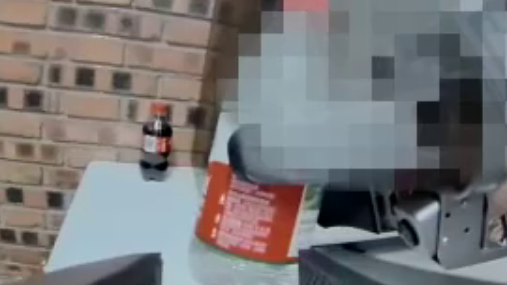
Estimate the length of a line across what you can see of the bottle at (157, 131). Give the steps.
Physical span ≈ 15.0 cm
Edges: (152, 178), (161, 104)
Apparent span = √((161 − 152)² + (178 − 104)²) = 75 px
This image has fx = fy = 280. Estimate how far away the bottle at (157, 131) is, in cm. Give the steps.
Distance = focal length × physical span ÷ apparent span = 280 × 15.0 ÷ 75 = 56.0 cm
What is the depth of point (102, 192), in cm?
48.5
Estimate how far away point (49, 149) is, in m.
0.57
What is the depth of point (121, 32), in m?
0.55
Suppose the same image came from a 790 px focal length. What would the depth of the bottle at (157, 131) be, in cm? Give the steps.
Distance = focal length × physical span ÷ apparent span = 790 × 15.0 ÷ 75 = 158.0 cm
